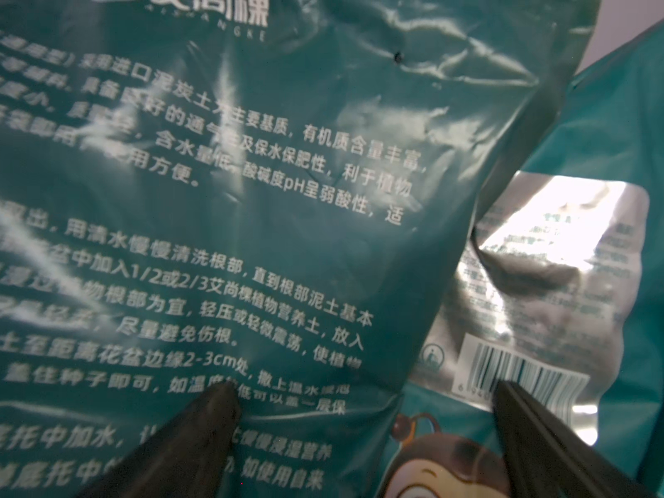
> to get to the lighter teal bag located at (651,172), which way does the gripper go and how far on each axis
I need it in inches. Answer in JSON. Count right and down and forward as positive.
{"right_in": 3.7, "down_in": -2.6, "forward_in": 1.2}
